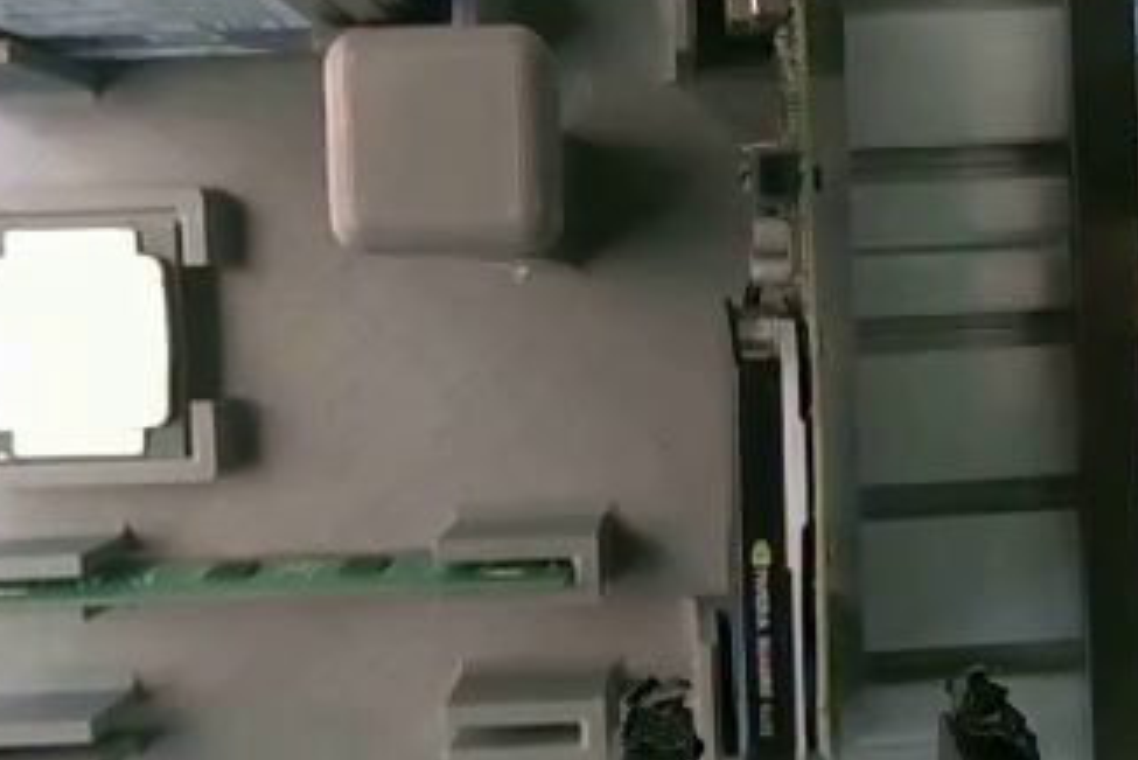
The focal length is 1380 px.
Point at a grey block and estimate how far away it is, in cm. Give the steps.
Pixel: (439, 134)
Edge pixels: (327, 143), (561, 143)
Size in pixels = 561 − 327 = 234 px
True size ≈ 3.0 cm
Depth = focal length × true size ÷ size in pixels = 1380 × 3.0 ÷ 234 = 17.7 cm
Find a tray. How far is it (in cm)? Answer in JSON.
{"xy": [590, 390], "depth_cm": 32.0}
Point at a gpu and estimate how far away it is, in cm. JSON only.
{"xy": [782, 527], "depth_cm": 24.6}
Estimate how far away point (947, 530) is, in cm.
32.9
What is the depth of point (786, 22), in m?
0.245
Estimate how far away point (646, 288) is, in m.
0.320
